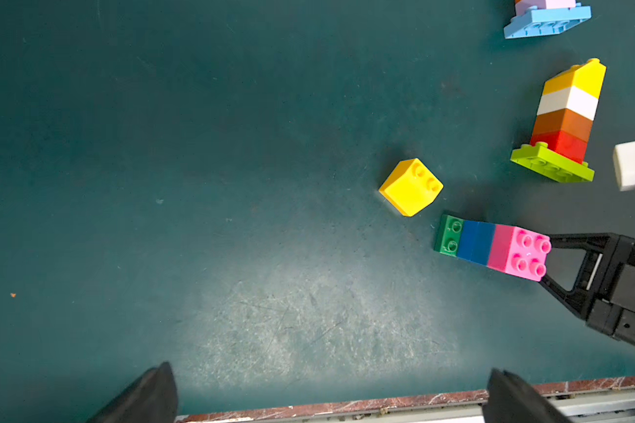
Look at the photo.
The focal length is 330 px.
Prompt: Does reaching the green plate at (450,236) mean moving the hand left or right? Tell me briefly.
Response: Should be right.

Prompt: How far is the loose yellow brick laterally from where the fingertips are? Reply in plain English.
Response: Roughly 61 millimeters to the right for the loose yellow brick.

Prompt: How far forward of the tool tip is the green plate, along the tool axis? Tell me briefly.
Response: About 176 millimeters.

Prompt: Still short of the loose yellow brick after the jaws advance 70 millimeters straight ahead?
Response: yes

